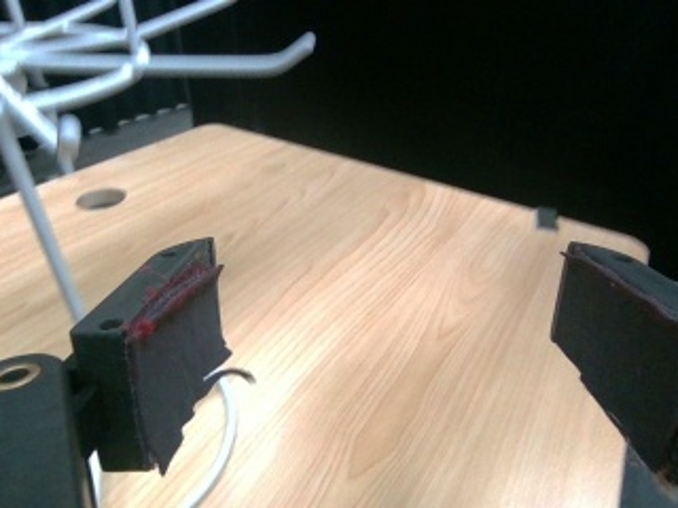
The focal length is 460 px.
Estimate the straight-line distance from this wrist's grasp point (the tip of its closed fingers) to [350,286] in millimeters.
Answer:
272

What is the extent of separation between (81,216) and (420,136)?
1.08 metres

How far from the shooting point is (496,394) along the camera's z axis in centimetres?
29.4

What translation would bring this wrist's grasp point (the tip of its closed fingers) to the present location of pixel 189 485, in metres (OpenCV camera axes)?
(-0.089, 0.113, 0.126)

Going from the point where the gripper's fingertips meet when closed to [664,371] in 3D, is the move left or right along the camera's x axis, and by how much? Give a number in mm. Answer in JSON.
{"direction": "right", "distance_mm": 39}

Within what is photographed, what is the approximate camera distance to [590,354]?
0.288 ft

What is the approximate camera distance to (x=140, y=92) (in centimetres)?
239.5

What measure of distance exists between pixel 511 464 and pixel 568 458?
34mm

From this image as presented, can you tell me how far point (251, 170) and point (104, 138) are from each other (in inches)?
79.79

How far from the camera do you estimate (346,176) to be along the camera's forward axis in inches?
22.23

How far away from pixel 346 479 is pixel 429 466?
4.6cm

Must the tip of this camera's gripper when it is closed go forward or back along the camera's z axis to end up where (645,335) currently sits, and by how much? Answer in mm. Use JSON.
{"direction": "back", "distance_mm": 40}

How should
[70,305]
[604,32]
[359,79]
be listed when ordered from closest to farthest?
[70,305], [604,32], [359,79]

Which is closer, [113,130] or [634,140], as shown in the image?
[634,140]

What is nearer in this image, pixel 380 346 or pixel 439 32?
pixel 380 346

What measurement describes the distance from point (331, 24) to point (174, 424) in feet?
4.80

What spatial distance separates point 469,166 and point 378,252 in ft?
3.26

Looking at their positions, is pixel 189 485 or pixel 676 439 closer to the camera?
pixel 676 439

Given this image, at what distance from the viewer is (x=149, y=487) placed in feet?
0.78

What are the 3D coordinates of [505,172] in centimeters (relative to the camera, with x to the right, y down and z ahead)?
(46.5, -22.8, 127.7)

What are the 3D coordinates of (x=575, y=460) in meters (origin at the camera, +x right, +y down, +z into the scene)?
(0.134, 0.117, 0.256)

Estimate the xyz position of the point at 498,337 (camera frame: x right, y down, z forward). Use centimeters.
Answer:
(11.8, 6.2, 33.7)

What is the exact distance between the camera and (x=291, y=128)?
1624 millimetres

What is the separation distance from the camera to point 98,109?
2.25 meters

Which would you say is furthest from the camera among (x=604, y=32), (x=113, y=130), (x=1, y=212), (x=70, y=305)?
(x=113, y=130)

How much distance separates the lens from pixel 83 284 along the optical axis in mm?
376

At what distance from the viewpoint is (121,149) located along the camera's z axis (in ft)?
7.04
